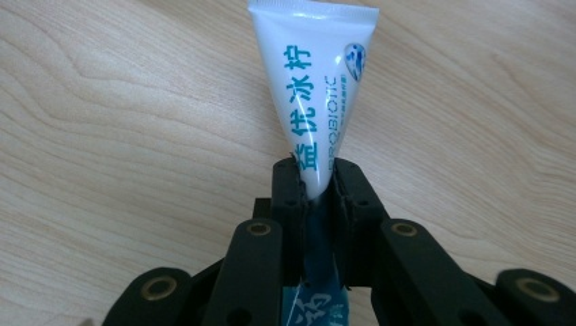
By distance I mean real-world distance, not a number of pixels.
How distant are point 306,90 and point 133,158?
4.12 inches

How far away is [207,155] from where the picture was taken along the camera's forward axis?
0.148 m

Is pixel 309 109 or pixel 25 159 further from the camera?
pixel 25 159

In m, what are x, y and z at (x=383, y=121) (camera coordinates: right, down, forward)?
(0.051, -0.022, 0.155)

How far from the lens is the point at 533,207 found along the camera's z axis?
0.525 feet

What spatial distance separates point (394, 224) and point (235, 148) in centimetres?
9.6

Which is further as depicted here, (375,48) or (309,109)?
(375,48)

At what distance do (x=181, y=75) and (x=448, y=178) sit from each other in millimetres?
149

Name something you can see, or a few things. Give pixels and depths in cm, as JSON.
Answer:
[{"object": "white tube", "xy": [315, 87], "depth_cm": 8.1}]

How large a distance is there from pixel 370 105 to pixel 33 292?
18.9 cm

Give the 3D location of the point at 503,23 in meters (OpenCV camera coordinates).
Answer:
(0.120, -0.077, 0.163)

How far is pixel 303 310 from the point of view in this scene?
9.1cm

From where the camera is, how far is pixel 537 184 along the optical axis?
0.527 feet

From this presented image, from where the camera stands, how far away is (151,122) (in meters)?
0.146

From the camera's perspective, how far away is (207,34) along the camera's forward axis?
0.150 m

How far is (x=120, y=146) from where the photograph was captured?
0.145 meters

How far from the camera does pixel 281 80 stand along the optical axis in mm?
81
